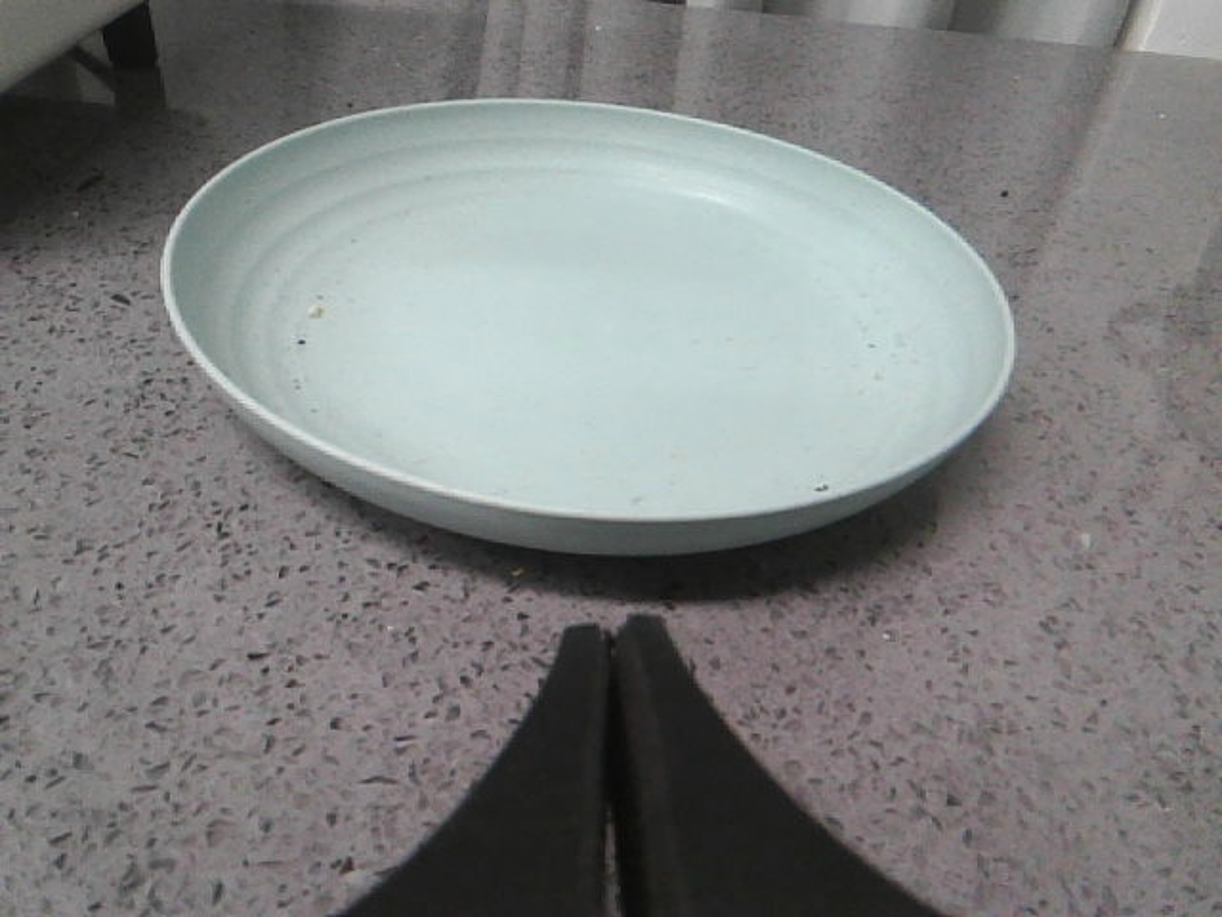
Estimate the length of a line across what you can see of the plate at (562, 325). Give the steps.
Physical span: about 18.4 cm
Edge pixels: (164, 293), (1010, 363)
Apparent span = sqrt((1010 - 164)^2 + (363 - 293)^2) = 849 px
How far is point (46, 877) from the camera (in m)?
0.131
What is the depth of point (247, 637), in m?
0.166
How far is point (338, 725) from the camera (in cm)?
15.5
